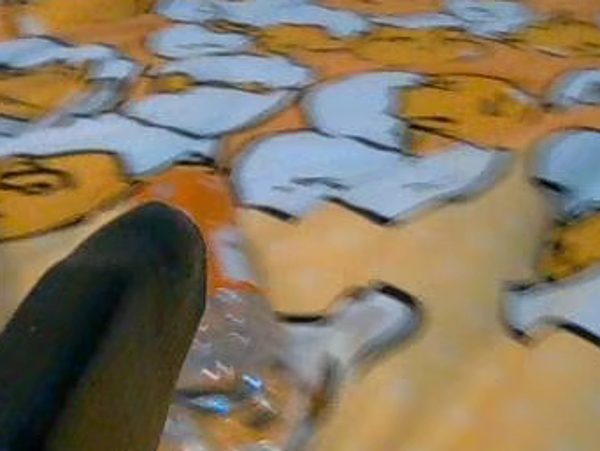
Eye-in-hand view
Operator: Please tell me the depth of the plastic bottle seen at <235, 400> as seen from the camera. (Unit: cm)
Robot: 27.0 cm
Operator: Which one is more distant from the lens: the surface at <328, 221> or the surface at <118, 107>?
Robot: The surface at <118, 107>
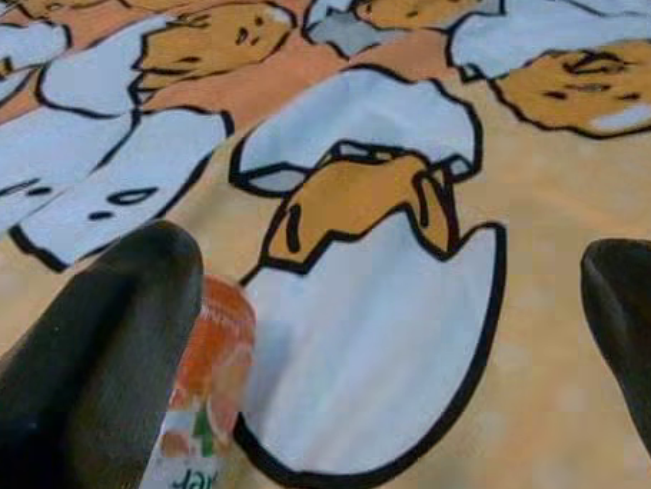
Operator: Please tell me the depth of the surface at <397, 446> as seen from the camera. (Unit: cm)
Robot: 19.3 cm
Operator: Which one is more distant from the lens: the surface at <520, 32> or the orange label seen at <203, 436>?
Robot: The surface at <520, 32>
